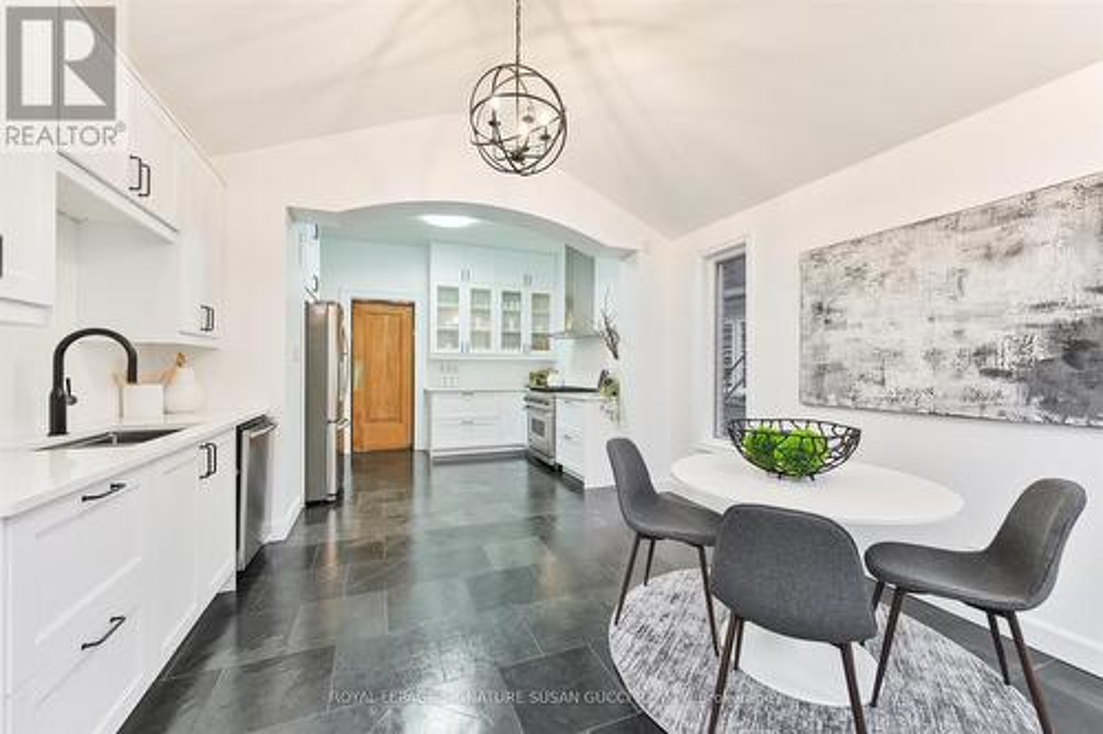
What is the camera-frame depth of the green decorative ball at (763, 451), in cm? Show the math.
Edges: (768, 426), (768, 471)
Physical size across the line of sight: about 17.8 cm
Size in the image = 471 - 426 = 45 px
Focal length: about 440 px
Depth = focal length * physical size / size in the image = 440 * 17.8 / 45 = 174.0 cm
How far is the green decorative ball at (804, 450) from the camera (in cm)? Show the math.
Edges: (773, 451), (827, 451)
Physical size across the line of sight: about 20.1 cm
Size in the image = 827 - 773 = 54 px
Depth = focal length * physical size / size in the image = 440 * 20.1 / 54 = 163.8 cm
